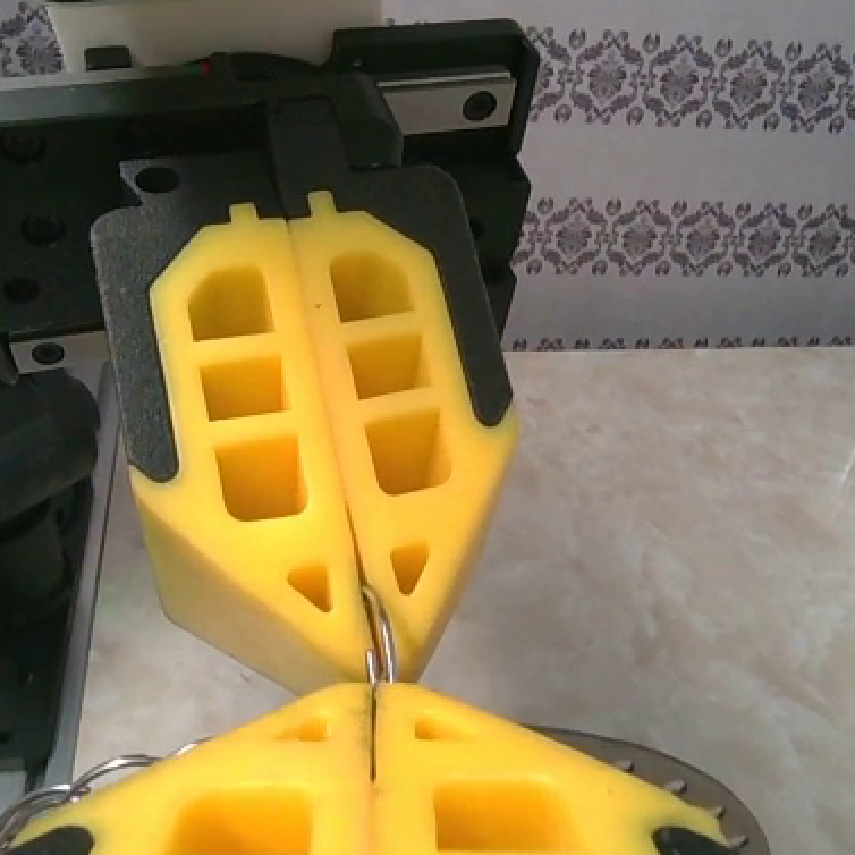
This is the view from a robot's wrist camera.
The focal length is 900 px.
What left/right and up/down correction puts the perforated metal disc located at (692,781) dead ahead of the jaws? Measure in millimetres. 148 millimetres right, 266 millimetres down
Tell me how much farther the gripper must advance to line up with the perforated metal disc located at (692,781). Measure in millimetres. 220 millimetres
